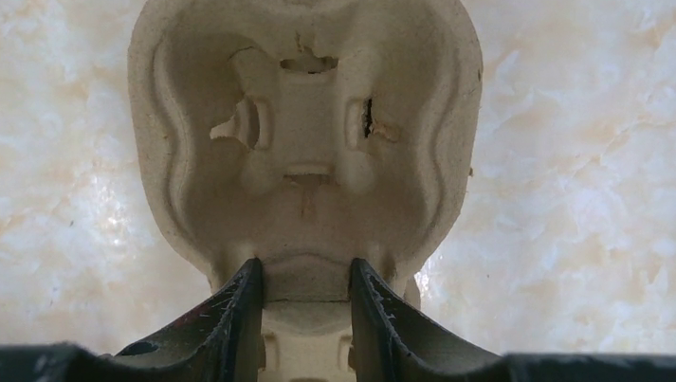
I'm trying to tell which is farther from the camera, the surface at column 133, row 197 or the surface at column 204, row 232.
The surface at column 133, row 197.

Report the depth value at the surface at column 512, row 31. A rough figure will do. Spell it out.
Twenty-five centimetres.

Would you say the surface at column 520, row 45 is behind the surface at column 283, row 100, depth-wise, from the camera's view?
Yes.

